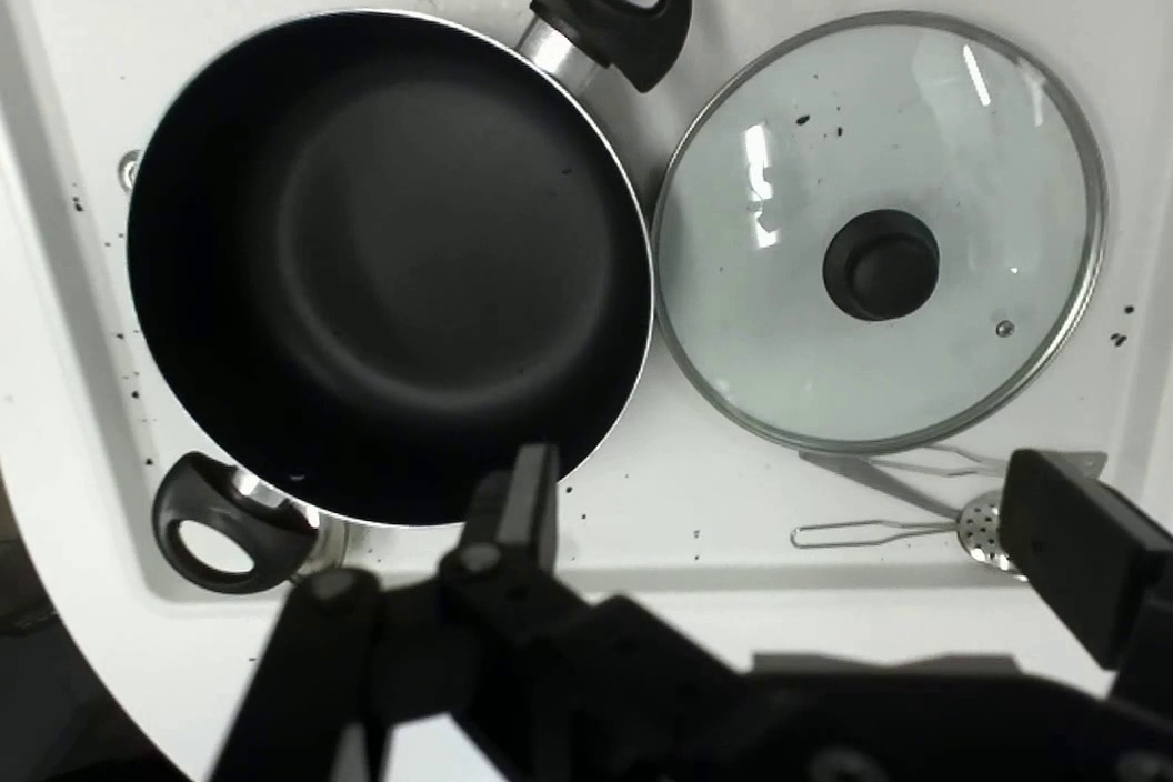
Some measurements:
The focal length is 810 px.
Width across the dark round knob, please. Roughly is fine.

6 centimeters.

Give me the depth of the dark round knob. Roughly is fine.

43 centimeters.

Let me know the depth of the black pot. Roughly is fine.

48 centimeters.

